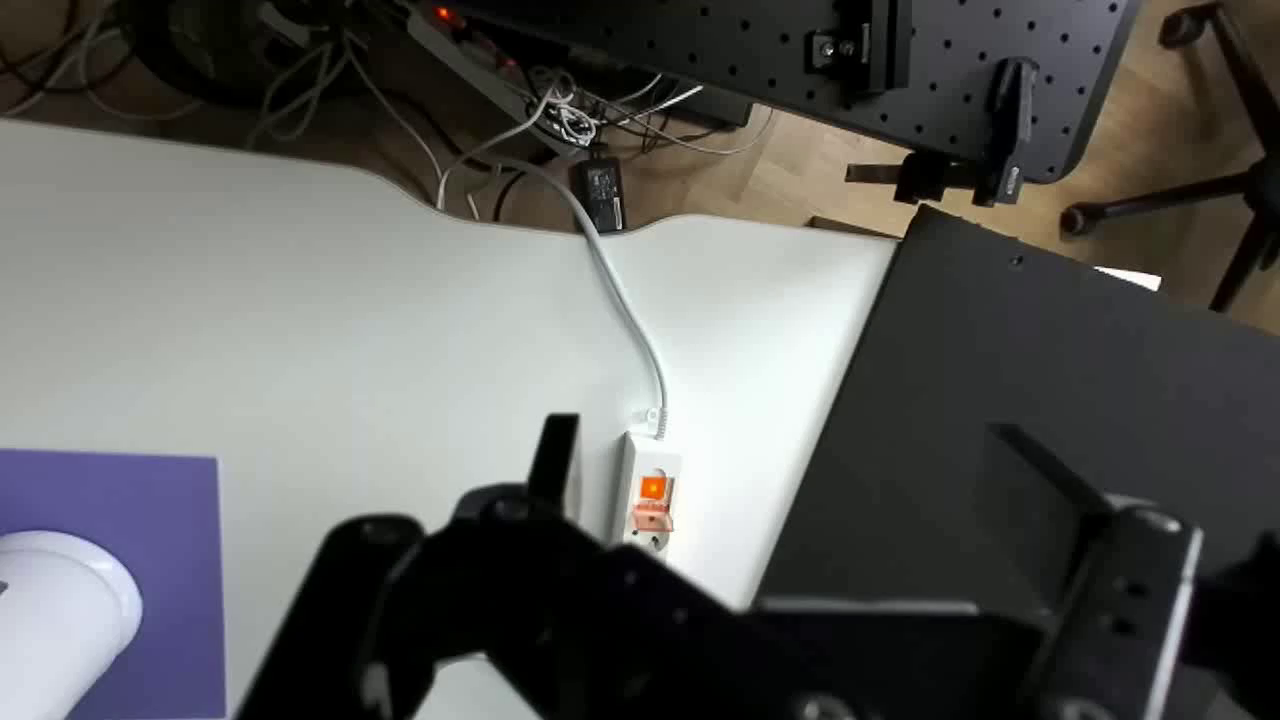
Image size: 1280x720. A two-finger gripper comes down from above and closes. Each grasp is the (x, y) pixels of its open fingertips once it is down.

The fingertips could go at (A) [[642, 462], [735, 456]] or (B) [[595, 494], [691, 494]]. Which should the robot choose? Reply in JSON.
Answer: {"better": "B", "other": "finger_hits_object"}

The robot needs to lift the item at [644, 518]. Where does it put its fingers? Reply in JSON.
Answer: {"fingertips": [[608, 479], [683, 484]]}

